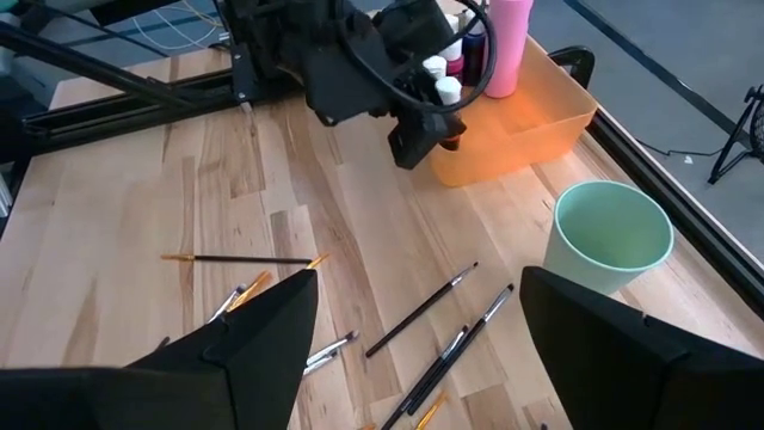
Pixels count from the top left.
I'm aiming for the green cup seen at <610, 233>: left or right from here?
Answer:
Should be right.
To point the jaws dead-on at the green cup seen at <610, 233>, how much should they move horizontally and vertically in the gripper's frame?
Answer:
The alignment correction needed for the green cup seen at <610, 233> in the gripper's own frame is 7.1 in right and 3.0 in down.
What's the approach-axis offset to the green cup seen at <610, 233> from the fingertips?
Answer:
Roughly 8.3 in.
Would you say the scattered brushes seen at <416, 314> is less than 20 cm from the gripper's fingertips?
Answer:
no
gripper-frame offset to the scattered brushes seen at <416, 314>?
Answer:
Move 0.6 in right, 6.3 in down and 8.3 in forward.
